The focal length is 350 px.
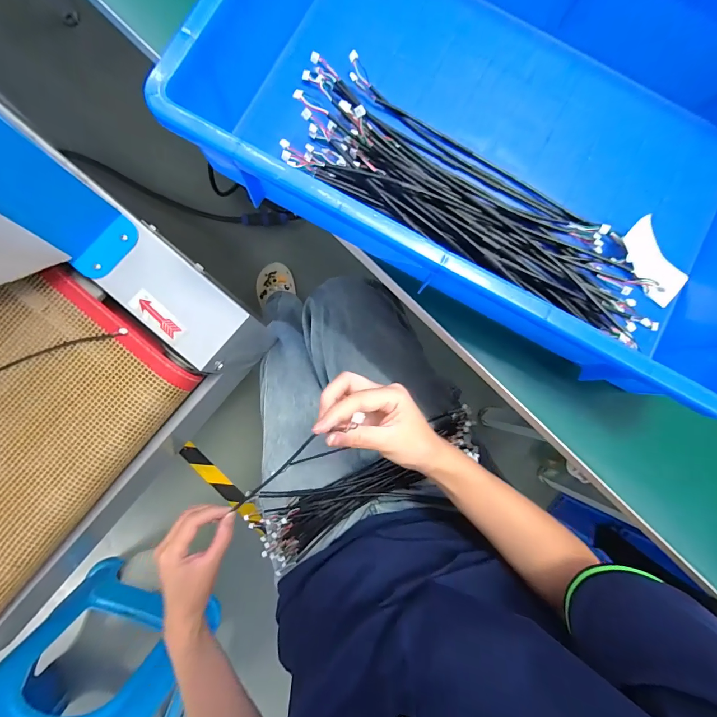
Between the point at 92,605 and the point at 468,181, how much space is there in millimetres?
1112

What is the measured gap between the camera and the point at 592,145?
0.314m

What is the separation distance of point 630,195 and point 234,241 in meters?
0.919

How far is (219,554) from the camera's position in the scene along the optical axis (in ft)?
1.154

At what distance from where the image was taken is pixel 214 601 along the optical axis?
3.022ft

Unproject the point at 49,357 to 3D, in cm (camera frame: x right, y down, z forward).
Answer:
(-35.4, -0.2, 39.8)

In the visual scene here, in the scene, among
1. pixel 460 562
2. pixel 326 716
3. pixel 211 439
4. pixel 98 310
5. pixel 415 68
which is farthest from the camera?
pixel 211 439

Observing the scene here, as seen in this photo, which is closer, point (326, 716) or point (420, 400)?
point (326, 716)

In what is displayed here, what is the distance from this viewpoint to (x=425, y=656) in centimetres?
26.6

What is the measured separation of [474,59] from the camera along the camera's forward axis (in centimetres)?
31.4

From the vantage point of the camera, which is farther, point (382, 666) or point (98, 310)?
point (98, 310)

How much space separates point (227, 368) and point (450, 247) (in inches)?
13.18

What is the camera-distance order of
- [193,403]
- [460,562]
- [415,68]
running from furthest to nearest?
[193,403] > [460,562] > [415,68]

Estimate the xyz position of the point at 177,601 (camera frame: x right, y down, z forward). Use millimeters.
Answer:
(-172, 231, 331)

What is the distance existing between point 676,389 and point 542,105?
26.9 centimetres

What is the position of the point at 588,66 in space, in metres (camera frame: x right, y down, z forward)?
(0.211, -0.268, 0.320)

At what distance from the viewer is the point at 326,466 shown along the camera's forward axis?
0.493 m

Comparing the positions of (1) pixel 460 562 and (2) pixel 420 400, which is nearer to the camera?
(1) pixel 460 562

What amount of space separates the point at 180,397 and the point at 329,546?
10.31 inches

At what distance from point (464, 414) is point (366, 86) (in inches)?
14.21

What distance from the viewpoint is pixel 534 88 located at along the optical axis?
0.316 metres

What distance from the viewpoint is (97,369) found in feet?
1.328

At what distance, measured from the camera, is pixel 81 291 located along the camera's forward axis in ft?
1.338
